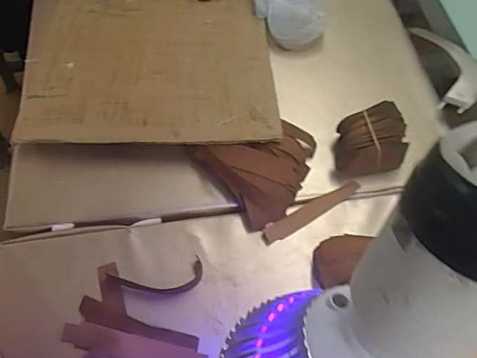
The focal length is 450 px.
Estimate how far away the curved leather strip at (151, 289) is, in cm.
44.1
